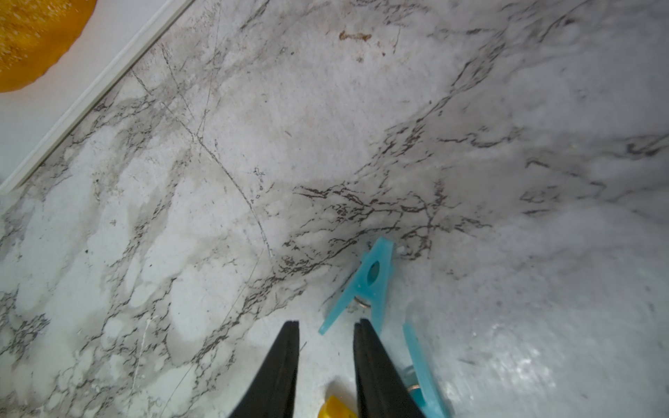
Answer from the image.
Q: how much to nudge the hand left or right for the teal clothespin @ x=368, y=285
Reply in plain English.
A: Seen from the wrist camera, the teal clothespin @ x=368, y=285 is offset from the fingertips by 0.8 in to the right.
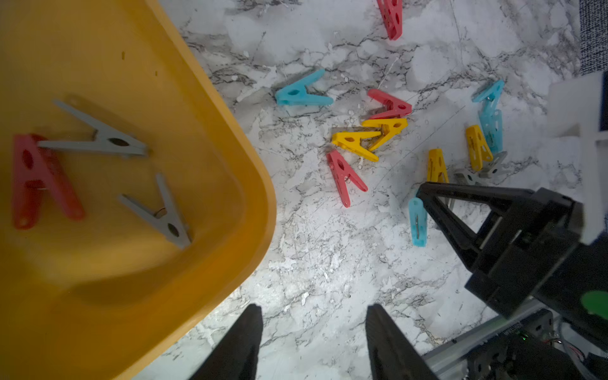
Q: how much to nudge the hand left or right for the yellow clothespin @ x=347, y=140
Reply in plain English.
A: Seen from the wrist camera, the yellow clothespin @ x=347, y=140 is offset from the fingertips by 1.5 in to the right.
